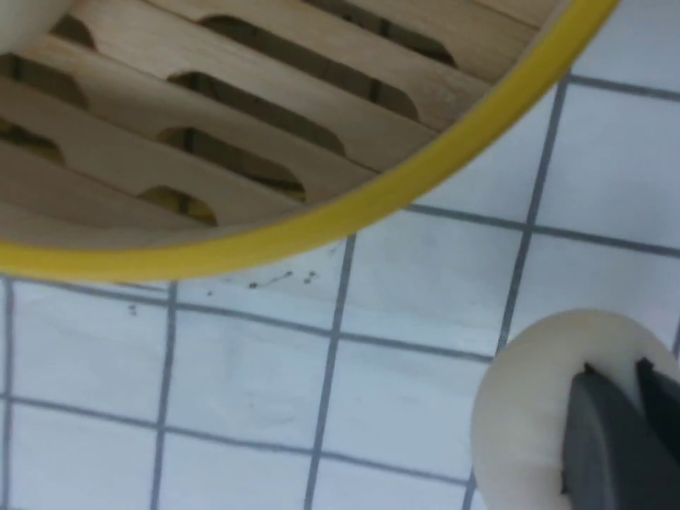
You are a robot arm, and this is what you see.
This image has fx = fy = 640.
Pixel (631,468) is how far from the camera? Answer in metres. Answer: Depth: 0.080 m.
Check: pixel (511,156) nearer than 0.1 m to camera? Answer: no
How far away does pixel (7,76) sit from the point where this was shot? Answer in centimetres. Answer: Estimated at 15.7 cm.
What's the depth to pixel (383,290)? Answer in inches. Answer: Looks like 7.4 in.
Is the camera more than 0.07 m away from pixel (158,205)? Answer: yes
